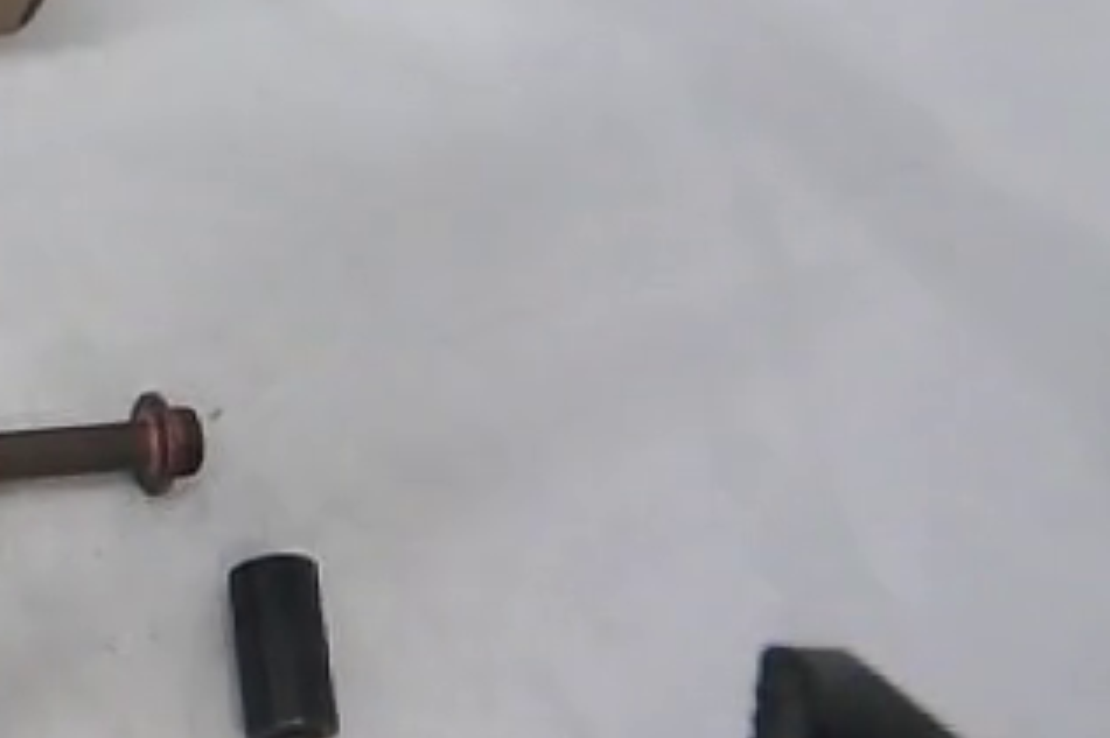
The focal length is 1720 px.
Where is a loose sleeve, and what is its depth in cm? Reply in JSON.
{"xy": [288, 652], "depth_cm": 31.9}
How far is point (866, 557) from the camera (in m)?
0.428
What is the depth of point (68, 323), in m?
0.347
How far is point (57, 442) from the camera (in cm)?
32.3
